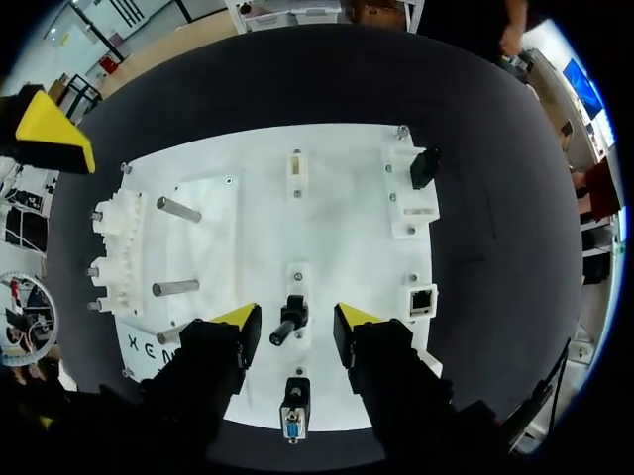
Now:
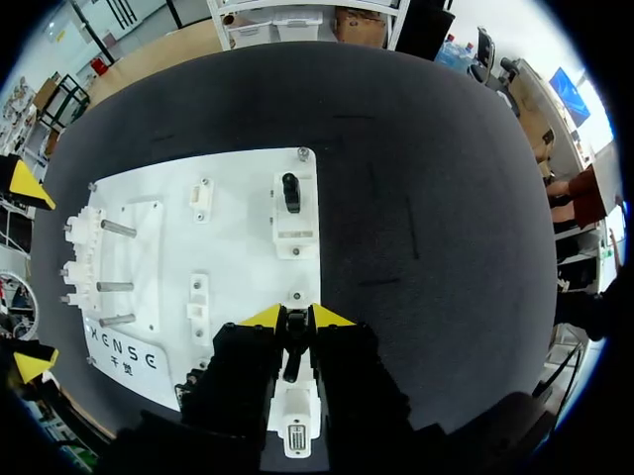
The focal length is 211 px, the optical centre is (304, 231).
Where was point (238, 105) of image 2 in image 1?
[312, 78]
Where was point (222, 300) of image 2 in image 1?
[328, 290]
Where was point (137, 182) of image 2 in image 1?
[195, 156]
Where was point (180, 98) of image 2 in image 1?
[234, 69]
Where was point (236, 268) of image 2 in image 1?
[346, 251]
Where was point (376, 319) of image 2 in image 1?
[469, 295]
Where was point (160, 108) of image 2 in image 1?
[209, 80]
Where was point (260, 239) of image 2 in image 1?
[371, 219]
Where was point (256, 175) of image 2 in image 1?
[356, 150]
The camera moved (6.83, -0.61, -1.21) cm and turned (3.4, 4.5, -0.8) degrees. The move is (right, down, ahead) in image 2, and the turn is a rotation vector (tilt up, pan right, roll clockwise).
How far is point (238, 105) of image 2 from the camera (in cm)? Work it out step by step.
In image 1: (312, 78)
Lens distortion: too large to triangulate
Depth by eye ≈ 19.1 cm
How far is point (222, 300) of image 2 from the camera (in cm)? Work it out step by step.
In image 1: (328, 290)
Lens distortion: too large to triangulate
Depth by eye ≈ 14.5 cm
